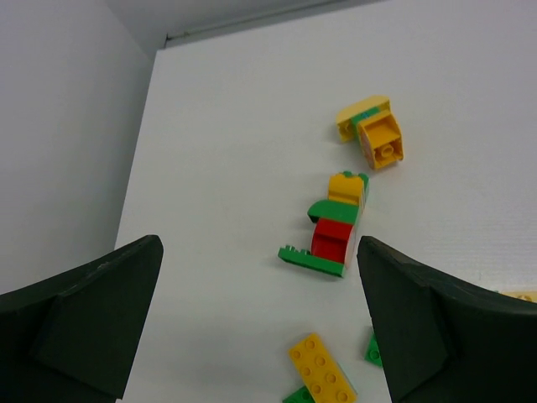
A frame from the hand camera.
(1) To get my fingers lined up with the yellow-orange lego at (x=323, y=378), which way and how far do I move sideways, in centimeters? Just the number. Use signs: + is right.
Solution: 5.2
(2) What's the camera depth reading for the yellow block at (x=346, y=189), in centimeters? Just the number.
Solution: 30.8
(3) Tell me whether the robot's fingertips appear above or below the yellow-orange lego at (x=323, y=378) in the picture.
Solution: above
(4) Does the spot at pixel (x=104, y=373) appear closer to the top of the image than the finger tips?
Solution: no
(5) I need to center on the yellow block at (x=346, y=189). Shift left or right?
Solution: right
